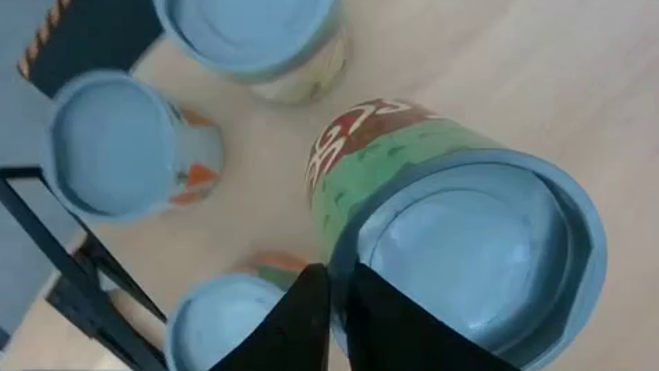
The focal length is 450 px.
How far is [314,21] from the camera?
0.148 m

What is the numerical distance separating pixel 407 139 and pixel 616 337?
33.3cm

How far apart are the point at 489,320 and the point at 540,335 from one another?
13 millimetres

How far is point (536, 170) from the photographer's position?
0.104 meters

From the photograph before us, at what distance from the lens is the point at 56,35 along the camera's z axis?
1.276 metres

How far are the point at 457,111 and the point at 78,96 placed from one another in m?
0.174

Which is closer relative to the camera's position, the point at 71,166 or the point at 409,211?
the point at 409,211

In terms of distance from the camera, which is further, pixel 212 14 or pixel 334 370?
pixel 334 370

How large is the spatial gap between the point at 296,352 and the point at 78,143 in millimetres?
177

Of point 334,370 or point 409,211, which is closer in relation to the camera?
point 409,211

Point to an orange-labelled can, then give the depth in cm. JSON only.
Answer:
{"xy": [115, 143], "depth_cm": 19.6}

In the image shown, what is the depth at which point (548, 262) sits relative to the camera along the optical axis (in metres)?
0.122

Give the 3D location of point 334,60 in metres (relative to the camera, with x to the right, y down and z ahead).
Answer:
(0.002, -0.054, 0.198)

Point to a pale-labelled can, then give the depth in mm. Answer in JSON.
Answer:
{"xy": [247, 11], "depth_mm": 159}

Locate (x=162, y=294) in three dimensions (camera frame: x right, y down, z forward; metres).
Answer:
(-0.095, 0.062, 0.245)

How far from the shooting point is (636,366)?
1.155 ft

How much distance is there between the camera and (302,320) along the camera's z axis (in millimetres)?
73

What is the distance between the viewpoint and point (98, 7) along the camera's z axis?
1.255 m

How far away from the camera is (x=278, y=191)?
23.4cm
